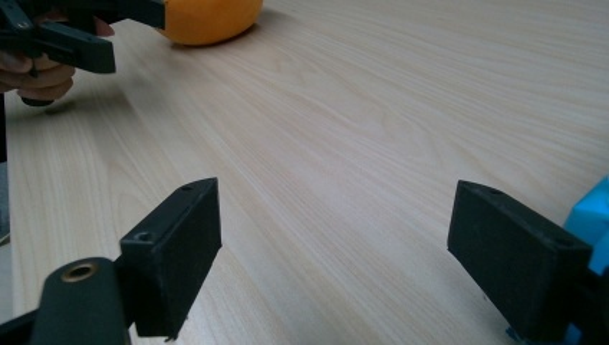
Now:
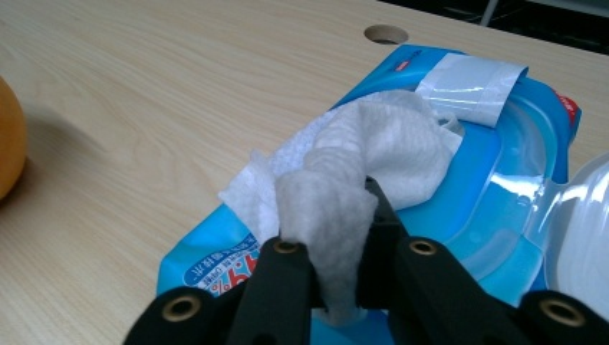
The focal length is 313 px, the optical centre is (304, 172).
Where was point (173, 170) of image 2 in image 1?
[431, 146]
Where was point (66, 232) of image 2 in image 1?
[339, 189]
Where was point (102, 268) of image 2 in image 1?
[386, 229]
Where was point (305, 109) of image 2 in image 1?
[573, 98]
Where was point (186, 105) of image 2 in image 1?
[423, 86]
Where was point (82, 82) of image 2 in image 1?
[313, 61]
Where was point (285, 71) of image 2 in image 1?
[529, 58]
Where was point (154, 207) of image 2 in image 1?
[422, 179]
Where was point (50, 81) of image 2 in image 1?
[285, 59]
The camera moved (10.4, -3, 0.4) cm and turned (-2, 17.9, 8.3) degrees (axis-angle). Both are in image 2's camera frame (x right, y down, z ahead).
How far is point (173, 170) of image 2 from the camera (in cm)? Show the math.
Same point in image 1: (431, 146)
Lens distortion: small
Corrected for the turn = (431, 146) rotated by (2, -17.9, -8.3) degrees = (322, 127)
Shift in x = 322 - 173 = 149 px
Pixels from centre = 322 - 304 = 18 px
Depth = (focal length · move right - pixels from centre · move ahead) / shift = (313 · 10.4 - 18 · 0.4) / 149 = (3255.2 - 7.2) / 149 = 3248 / 149 = 21.8 cm
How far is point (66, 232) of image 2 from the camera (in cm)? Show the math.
Same point in image 1: (339, 189)
Lens distortion: small
Corrected for the turn = (339, 189) rotated by (2, -17.9, -8.3) degrees = (242, 180)
Shift in x = 242 - 66 = 176 px
Pixels from centre = 242 - 304 = -62 px
Depth = (focal length · move right - pixels from centre · move ahead) / shift = (313 · 10.4 - (-62) · 0.4) / 176 = (3255.2 - (-24.8)) / 176 = 3280 / 176 = 18.6 cm
